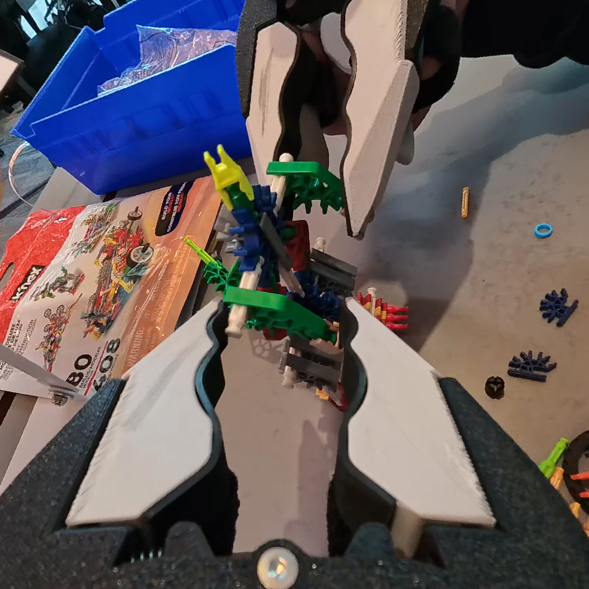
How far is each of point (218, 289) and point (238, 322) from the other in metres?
0.129

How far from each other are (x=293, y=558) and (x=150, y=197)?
405mm

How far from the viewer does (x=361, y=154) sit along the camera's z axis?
0.489 feet

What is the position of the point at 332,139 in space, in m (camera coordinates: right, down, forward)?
(0.036, -0.146, 0.368)

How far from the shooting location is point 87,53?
50.6cm

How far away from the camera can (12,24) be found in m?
1.828

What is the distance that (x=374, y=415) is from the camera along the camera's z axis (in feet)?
0.260

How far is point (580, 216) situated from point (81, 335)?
0.406 m

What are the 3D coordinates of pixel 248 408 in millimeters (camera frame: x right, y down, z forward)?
(-33, 79, 239)

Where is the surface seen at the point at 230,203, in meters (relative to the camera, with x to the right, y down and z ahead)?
(-0.022, -0.030, 0.127)

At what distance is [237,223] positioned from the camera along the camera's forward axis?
0.140 metres

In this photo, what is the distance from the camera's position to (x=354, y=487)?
0.066 metres

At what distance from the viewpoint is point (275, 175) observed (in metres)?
0.158

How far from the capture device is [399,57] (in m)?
0.146

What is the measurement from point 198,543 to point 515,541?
2.02 inches

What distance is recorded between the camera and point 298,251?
0.164 m
